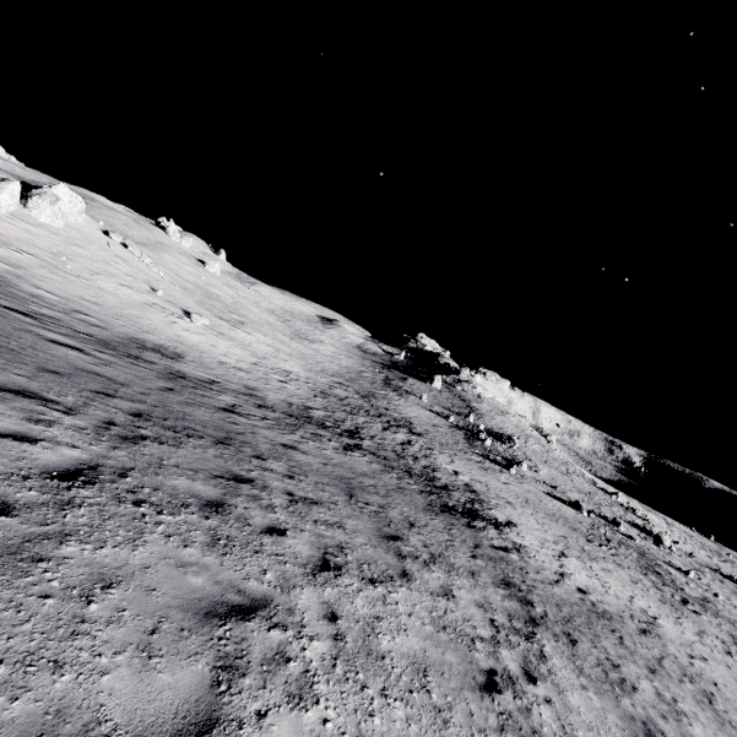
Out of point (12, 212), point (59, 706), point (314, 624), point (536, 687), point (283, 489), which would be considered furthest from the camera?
point (12, 212)

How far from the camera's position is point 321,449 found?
54.9 feet

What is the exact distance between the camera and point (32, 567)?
369 cm

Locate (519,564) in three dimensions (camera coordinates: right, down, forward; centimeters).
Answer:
(543, 707, 1415)

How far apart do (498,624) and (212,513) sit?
6.41 metres

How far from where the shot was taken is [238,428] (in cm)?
1316

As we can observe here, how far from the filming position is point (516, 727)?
5.34 meters

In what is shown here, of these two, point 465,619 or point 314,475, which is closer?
point 465,619

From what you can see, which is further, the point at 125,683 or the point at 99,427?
the point at 99,427

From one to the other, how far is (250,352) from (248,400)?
1777 centimetres

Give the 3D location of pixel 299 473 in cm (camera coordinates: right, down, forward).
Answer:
(-198, 308, 1142)

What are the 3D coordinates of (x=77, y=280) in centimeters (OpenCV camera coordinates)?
(-1813, -547, 2449)

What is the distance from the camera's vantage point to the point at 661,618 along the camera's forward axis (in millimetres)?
17355

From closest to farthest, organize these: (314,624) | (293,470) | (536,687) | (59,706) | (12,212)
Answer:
(59,706), (314,624), (536,687), (293,470), (12,212)

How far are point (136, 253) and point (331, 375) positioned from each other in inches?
1021

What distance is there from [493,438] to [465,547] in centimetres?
5238

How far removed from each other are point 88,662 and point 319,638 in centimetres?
261

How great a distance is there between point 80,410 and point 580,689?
11124 millimetres

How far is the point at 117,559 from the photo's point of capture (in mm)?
4354

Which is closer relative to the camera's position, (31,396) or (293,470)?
(31,396)

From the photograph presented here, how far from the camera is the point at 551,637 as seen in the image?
30.6ft

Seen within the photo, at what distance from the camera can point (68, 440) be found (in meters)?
6.36

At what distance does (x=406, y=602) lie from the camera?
7.06 metres
